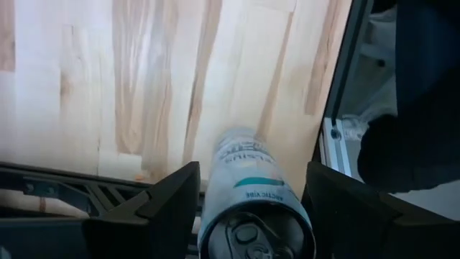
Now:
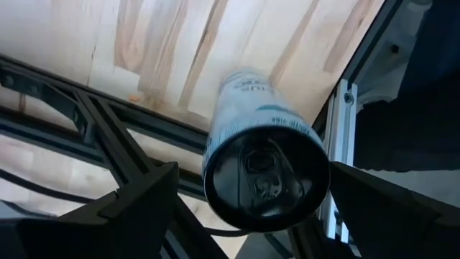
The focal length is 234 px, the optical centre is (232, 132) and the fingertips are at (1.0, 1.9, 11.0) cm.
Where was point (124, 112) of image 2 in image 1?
[131, 193]
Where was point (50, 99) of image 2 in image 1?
[65, 197]
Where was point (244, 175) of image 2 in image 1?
[234, 248]
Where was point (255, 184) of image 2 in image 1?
[247, 254]
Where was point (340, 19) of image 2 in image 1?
[306, 67]
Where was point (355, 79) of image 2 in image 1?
[337, 114]
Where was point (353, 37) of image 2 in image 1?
[324, 79]
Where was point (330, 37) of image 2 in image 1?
[303, 83]
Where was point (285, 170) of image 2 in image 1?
[272, 238]
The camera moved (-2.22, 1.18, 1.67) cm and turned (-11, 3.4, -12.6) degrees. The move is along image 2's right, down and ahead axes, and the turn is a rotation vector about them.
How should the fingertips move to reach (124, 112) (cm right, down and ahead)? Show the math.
Match in image 1: (131, 193)
Lens distortion: small, but the shift is too small to rely on once the turn is undone
Depth ≈ 26.2 cm
Right of the camera = (x - centre x) × depth / focal length = (124 - 232) × 26.2 / 234 = -12.1 cm
Down from the camera = (y - centre y) × depth / focal length = (112 - 132) × 26.2 / 234 = -2.2 cm
Offset = (right, down, depth) - fingertips = (-12.1, -2.2, 26.2) - (1.0, 1.9, 11.0) = (-13.1, -4.1, 15.2) cm
Between the fingers? no
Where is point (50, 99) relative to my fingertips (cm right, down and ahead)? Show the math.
Match in image 1: (65, 197)
Lens distortion: small
Without the rotation = (65, 197) rotated by (11, -3.4, 12.6) degrees = (41, 113)
Parallax in y = 113 - 99 = 14 px
Pixels from centre = 113 - 132 = -19 px
Depth = (focal length × move down - pixels from centre × move ahead) / parallax = (234 × 1.18 - (-19) × 1.67) / 14 = (276.12 - (-31.73)) / 14 = 307.85 / 14 = 22.0 cm
Right of the camera ≈ -17.4 cm
Down from the camera ≈ -3.1 cm
Offset = (right, down, depth) - fingertips = (-17.4, -3.1, 22.0) - (1.0, 1.9, 11.0) = (-18.4, -5.0, 11.0) cm
Between the fingers? no
